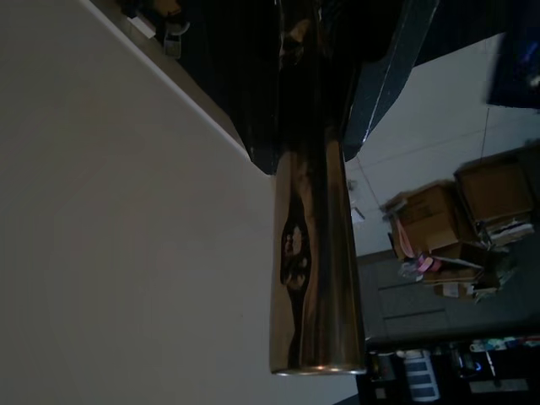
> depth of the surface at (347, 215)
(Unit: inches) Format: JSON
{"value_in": 2.8}
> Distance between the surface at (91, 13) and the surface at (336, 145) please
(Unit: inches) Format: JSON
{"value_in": 31.2}
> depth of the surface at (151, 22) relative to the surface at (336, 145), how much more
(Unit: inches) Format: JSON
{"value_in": 27.2}
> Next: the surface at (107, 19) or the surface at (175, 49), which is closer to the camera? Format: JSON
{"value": "surface at (107, 19)"}
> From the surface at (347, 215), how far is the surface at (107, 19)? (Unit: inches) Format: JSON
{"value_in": 32.1}
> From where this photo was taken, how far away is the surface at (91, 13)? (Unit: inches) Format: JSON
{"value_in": 26.2}
